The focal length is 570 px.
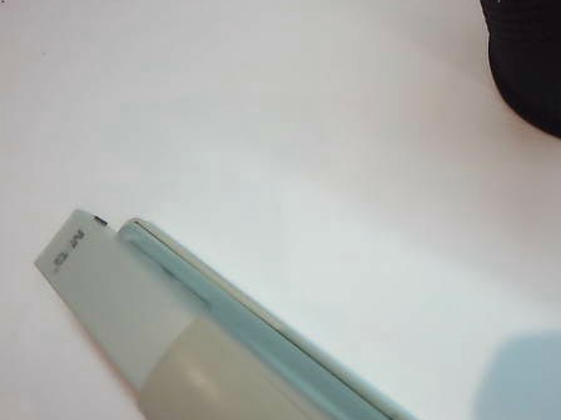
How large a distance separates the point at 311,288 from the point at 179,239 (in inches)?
2.21

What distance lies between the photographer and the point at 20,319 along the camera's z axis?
22.0 centimetres

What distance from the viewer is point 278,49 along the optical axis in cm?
21.3

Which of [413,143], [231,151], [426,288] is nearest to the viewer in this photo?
[426,288]

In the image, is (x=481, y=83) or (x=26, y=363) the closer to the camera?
(x=481, y=83)

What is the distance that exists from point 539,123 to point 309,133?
7.2 centimetres

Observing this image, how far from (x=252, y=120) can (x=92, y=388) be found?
10.4cm

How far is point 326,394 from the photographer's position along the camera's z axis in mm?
144

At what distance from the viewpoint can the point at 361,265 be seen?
0.521 ft

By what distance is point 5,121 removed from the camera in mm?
284

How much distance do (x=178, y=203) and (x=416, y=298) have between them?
96 millimetres

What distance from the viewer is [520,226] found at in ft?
0.463

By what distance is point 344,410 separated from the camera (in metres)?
0.139

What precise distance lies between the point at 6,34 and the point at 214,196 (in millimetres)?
194

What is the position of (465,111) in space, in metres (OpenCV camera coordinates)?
(0.054, -0.029, 0.163)

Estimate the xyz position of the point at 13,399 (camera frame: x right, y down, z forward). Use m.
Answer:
(-0.093, 0.066, 0.204)

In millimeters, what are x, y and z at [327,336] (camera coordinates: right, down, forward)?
(13, 35, 155)

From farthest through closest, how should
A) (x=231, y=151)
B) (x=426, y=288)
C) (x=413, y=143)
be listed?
(x=231, y=151) → (x=413, y=143) → (x=426, y=288)

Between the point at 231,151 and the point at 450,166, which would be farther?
the point at 231,151

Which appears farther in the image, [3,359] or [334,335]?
[3,359]

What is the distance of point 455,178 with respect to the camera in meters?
0.156

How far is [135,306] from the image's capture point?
0.166m

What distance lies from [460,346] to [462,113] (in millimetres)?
68
